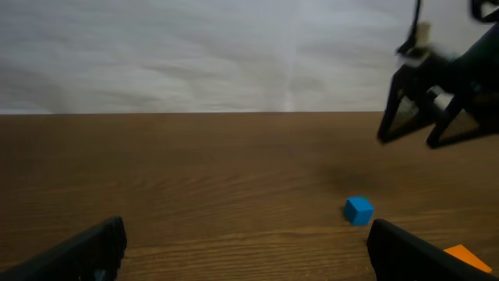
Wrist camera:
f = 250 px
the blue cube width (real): 4 centimetres.
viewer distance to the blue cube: 33 centimetres.
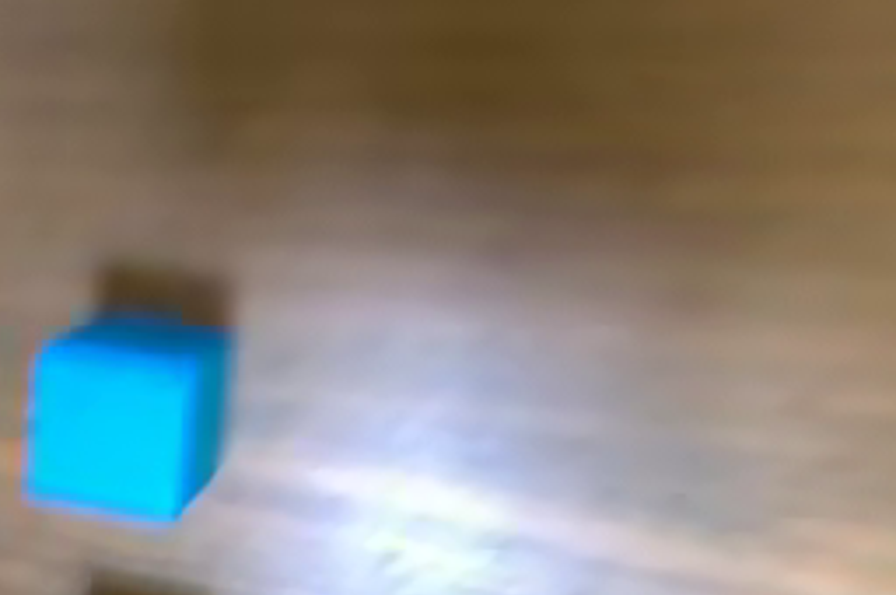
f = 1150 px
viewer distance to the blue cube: 19 centimetres.
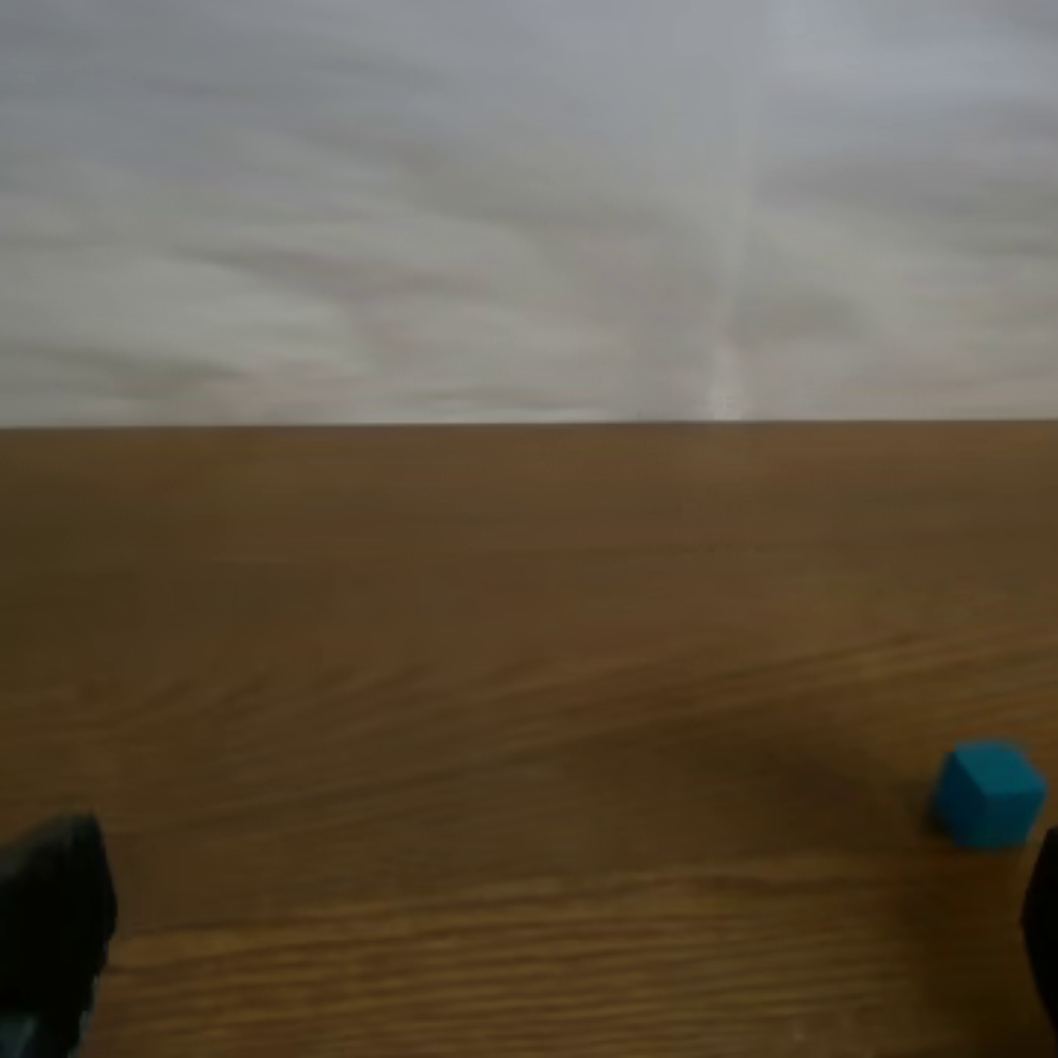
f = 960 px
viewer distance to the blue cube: 33 centimetres.
